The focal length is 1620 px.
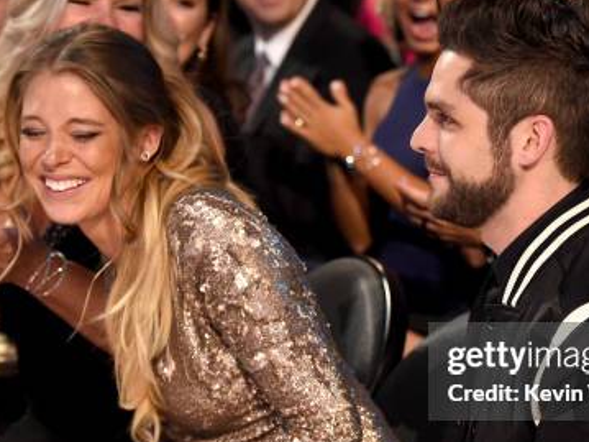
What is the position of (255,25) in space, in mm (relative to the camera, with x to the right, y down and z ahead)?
(-132, -657, 5472)

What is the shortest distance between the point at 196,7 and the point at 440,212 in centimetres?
244

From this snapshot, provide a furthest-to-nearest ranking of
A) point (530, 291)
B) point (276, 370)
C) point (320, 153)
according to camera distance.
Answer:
point (320, 153) > point (276, 370) > point (530, 291)

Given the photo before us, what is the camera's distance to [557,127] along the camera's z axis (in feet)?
8.03

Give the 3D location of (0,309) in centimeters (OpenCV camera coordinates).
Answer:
(-68, 21, 378)

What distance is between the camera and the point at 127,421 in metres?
3.65

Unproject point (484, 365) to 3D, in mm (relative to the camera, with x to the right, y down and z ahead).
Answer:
(287, 217, 2431)

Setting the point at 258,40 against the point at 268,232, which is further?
the point at 258,40

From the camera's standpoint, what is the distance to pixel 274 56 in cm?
534

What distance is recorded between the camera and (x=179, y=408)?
2983 millimetres

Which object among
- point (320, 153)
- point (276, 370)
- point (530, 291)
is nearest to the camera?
point (530, 291)

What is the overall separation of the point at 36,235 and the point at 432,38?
1.73 meters

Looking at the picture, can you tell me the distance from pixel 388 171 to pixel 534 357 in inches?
89.4

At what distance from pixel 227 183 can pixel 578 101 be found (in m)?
0.91

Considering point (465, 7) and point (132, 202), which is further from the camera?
point (132, 202)

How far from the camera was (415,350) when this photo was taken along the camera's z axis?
3309 millimetres

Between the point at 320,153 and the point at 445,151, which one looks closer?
the point at 445,151

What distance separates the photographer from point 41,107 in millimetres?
3154

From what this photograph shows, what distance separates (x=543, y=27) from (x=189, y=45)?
239 centimetres

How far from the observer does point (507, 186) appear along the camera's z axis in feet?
8.06

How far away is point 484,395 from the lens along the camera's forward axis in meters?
2.40

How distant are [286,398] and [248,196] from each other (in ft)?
1.53

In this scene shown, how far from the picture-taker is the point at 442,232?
429cm
